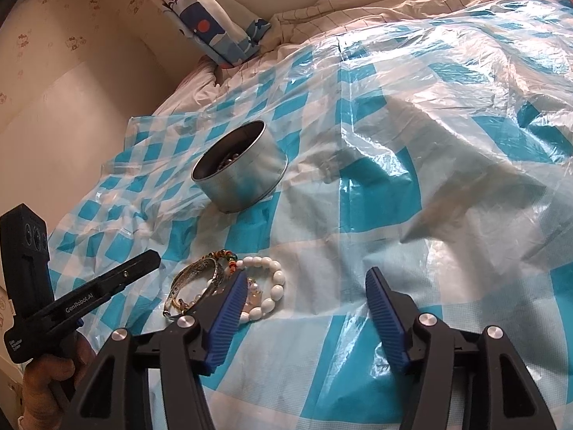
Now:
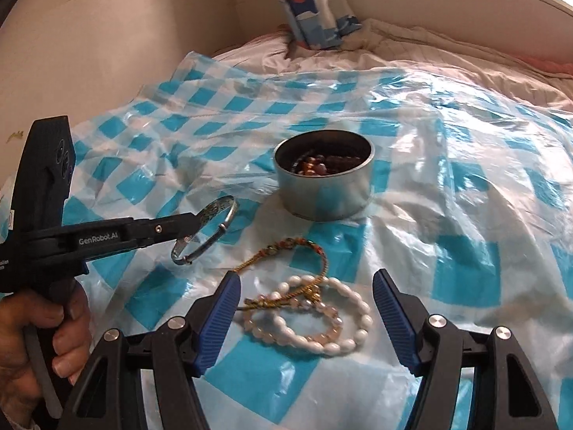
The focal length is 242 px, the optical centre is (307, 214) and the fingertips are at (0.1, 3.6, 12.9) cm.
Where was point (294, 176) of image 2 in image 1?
[206, 180]
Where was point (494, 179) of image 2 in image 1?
[394, 91]
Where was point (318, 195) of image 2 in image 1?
[235, 188]
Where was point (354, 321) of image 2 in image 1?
[271, 282]
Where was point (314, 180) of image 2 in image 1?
[221, 175]
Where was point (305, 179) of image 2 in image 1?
[215, 179]
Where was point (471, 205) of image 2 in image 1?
[371, 126]
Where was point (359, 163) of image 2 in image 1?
[252, 143]
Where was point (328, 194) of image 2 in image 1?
[243, 183]
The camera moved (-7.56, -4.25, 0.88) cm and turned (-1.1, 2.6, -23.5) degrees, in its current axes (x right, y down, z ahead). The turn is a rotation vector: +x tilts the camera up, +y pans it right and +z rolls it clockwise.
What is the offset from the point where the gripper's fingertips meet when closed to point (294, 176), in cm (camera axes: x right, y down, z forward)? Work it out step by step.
Match in image 1: (206, 180)
Lens distortion: too large to triangulate
Depth ≈ 20.0 cm
Right of the camera = (x - centre x) × depth / focal length = (294 - 307) × 20.0 / 242 = -1.1 cm
Down from the camera = (y - centre y) × depth / focal length = (176 - 214) × 20.0 / 242 = -3.1 cm
From the fingertips = (right, down, depth) - fingertips = (-1.1, -3.1, 20.0) - (0.1, 3.6, 12.9) = (-1.2, -6.7, 7.1) cm
Between the fingers? no
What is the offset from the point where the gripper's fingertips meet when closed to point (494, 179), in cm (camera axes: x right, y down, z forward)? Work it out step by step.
Match in image 1: (394, 91)
Lens distortion: too large to triangulate
Depth ≈ 18.6 cm
Right of the camera ≈ 18.8 cm
Down from the camera ≈ -3.6 cm
From the fingertips = (right, down, depth) - fingertips = (18.8, -3.6, 18.6) - (0.1, 3.6, 12.9) = (18.7, -7.2, 5.7) cm
Between the fingers? no
